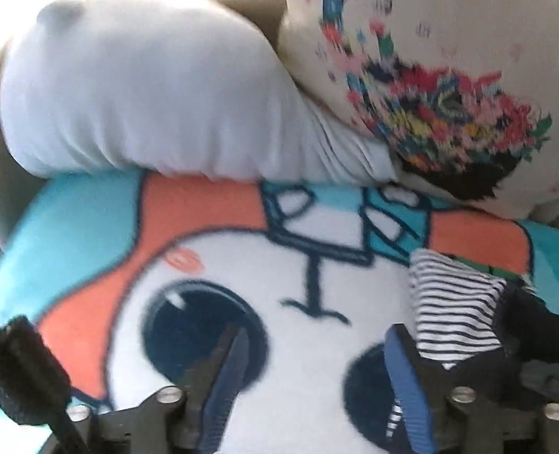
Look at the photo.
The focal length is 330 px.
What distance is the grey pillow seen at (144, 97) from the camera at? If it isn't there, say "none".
223 mm.

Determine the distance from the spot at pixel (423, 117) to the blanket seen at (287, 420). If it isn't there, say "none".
236 mm.

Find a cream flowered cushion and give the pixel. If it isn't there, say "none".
(478, 28)

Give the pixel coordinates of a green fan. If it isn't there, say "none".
none

